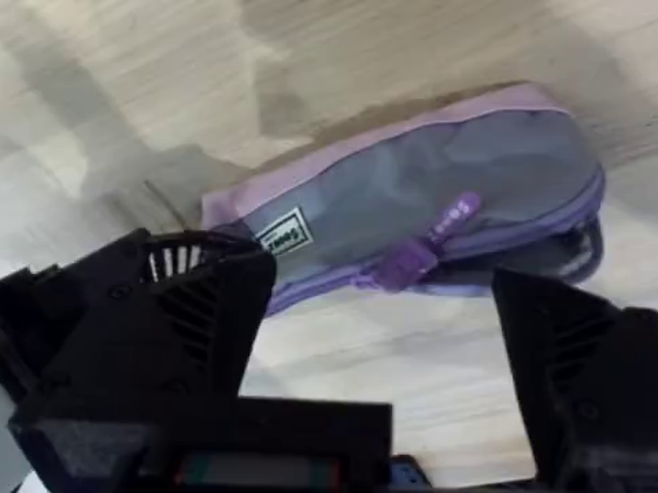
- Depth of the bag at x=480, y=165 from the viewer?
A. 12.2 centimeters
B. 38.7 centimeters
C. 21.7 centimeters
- C. 21.7 centimeters
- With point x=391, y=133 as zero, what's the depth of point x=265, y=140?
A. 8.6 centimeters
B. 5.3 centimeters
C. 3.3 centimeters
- B. 5.3 centimeters
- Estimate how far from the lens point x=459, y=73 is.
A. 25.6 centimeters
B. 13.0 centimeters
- A. 25.6 centimeters
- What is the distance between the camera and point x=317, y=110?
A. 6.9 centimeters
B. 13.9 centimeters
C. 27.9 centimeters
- C. 27.9 centimeters
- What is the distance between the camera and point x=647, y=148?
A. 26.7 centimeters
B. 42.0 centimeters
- A. 26.7 centimeters
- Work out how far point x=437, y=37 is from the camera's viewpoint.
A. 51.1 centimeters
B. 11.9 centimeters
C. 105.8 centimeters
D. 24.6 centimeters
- D. 24.6 centimeters
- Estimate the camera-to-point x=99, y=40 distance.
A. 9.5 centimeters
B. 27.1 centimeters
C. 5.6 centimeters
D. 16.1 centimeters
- B. 27.1 centimeters
